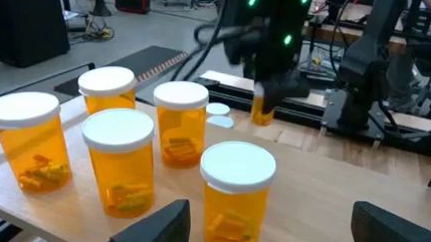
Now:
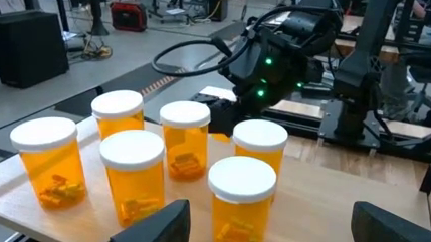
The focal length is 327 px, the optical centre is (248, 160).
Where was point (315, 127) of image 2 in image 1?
[318, 116]
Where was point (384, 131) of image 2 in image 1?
[389, 122]
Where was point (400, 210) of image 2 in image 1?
[404, 206]
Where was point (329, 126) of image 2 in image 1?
[332, 115]
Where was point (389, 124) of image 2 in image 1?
[395, 115]
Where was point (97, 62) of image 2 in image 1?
[99, 43]
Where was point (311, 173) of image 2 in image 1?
[314, 163]
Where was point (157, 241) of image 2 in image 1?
on the gripper
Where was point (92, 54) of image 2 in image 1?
[94, 35]
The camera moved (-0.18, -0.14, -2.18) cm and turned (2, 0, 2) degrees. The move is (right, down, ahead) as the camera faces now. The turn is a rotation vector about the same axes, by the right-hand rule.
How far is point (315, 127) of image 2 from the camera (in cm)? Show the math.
Match in image 1: (318, 116)
Lens distortion: small
Corrected for the turn = (318, 116) rotated by (-2, 0, -2) degrees = (316, 125)
Shift in y = 125 - 127 = -2 px, too small to triangulate
Depth ≈ 73.9 cm
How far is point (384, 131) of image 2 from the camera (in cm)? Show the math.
Match in image 1: (389, 122)
Lens distortion: small
Corrected for the turn = (389, 122) rotated by (-2, 0, -2) degrees = (387, 129)
Shift in x = 387 - 384 = 3 px, too small to triangulate
Depth ≈ 69.8 cm
